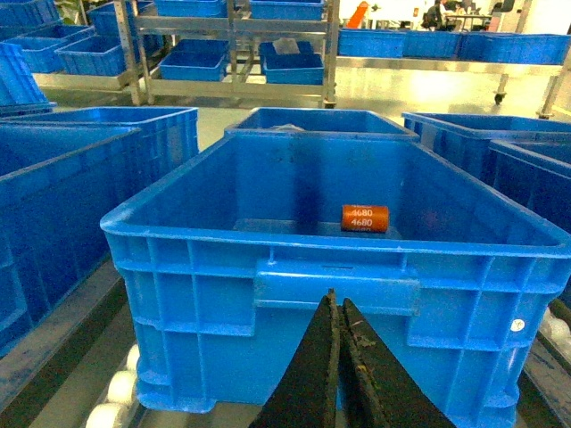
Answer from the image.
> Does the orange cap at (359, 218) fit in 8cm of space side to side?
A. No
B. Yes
B.
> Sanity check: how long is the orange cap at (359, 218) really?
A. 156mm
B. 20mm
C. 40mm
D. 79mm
D.
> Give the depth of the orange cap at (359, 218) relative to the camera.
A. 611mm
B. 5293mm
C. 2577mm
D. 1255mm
A.
